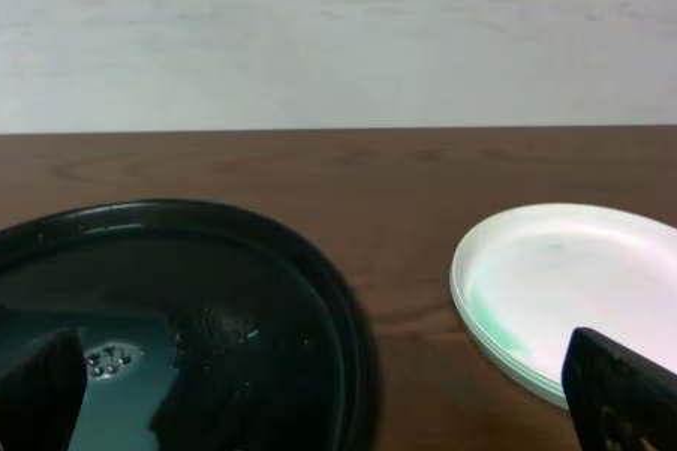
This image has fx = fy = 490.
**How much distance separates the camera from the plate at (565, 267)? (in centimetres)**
35.3

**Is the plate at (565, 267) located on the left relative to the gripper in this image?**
no

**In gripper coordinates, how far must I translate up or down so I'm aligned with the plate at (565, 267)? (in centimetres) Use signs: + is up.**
-12.5

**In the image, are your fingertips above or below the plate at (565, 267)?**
below

